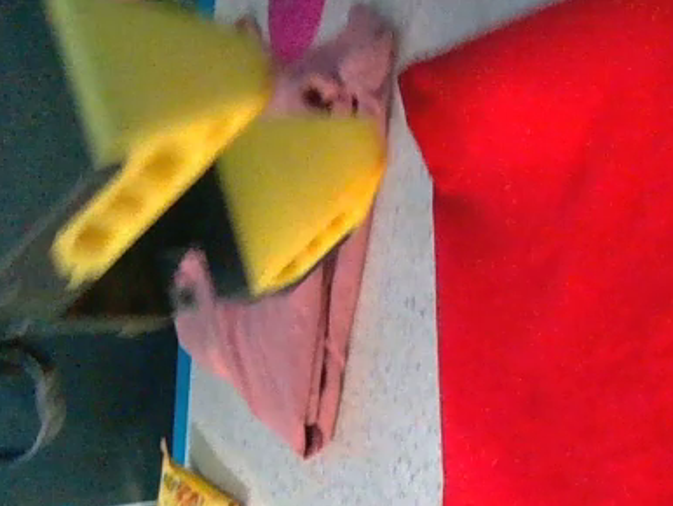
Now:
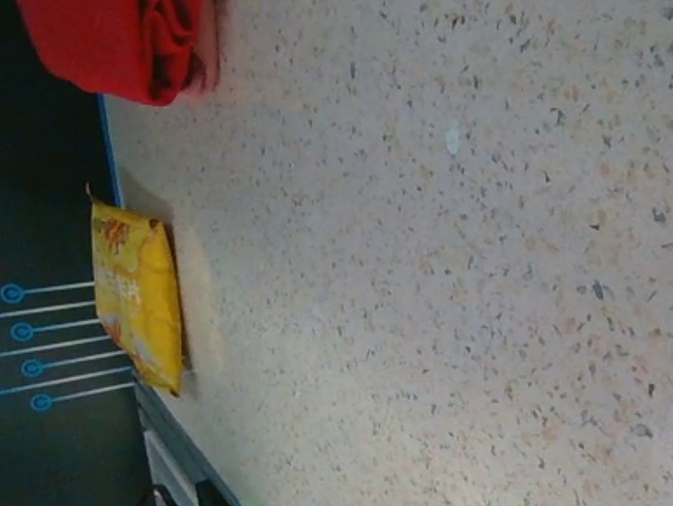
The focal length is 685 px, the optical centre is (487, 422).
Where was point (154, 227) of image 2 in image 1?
out of view
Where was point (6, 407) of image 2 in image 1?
out of view
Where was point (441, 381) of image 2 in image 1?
out of view
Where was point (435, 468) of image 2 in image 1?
out of view
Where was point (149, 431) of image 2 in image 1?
out of view
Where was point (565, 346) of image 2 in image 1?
out of view
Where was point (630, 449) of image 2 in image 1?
out of view
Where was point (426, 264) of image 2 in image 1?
out of view
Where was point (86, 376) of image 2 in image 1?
out of view
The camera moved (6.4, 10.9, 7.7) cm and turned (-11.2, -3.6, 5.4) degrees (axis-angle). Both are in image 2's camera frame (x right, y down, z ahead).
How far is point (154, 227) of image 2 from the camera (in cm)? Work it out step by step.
Same point in image 1: out of view, so can't triangulate
Estimated depth: about 45.3 cm
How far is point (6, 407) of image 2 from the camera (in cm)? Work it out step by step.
Same point in image 1: out of view, so can't triangulate
Estimated depth: about 63.7 cm
